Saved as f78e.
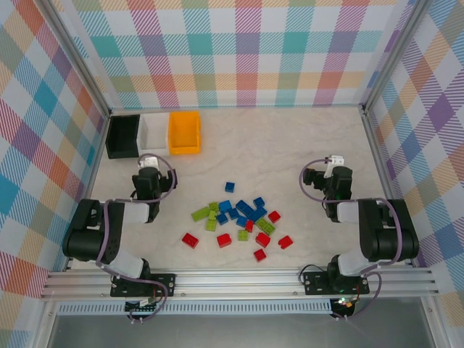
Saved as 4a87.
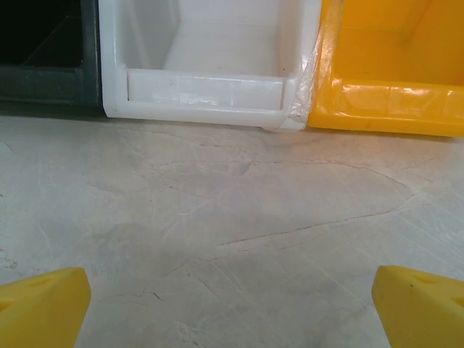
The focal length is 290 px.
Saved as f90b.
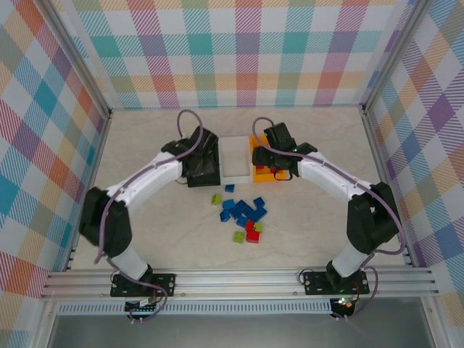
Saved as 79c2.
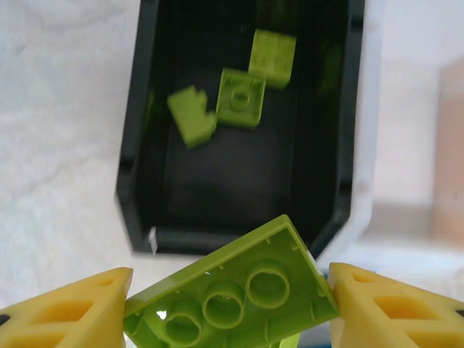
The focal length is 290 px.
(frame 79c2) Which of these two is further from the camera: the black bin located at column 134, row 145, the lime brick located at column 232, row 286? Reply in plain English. The black bin, it's more distant.
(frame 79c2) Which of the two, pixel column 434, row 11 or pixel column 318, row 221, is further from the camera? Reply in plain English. Pixel column 434, row 11 is more distant.
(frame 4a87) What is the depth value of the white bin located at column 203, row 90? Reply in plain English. It's about 16.5 cm away.
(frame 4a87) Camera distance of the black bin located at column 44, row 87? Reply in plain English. 17.2 cm, roughly.
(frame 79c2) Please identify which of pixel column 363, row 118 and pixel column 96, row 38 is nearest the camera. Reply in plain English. Pixel column 363, row 118 is closer.
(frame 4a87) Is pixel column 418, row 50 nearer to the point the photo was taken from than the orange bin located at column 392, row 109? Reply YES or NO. NO
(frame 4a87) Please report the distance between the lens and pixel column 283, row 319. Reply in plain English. 12.9 cm.
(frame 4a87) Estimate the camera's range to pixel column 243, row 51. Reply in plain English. Close to 26.1 cm.
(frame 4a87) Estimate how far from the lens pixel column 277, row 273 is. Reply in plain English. The depth is 14.1 cm.
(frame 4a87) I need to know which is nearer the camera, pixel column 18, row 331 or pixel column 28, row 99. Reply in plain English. Should be pixel column 18, row 331.
